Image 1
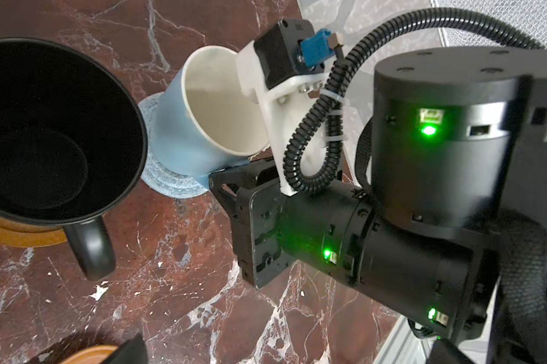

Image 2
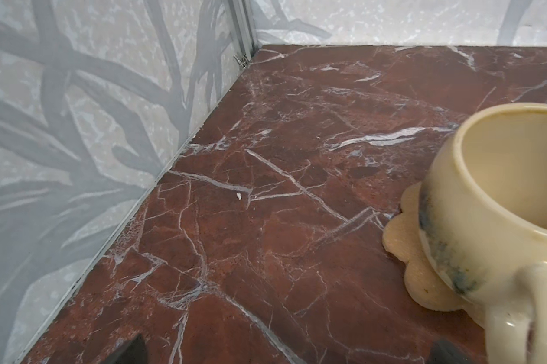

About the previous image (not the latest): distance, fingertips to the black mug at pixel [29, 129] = 244 mm
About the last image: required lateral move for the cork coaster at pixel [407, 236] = Right
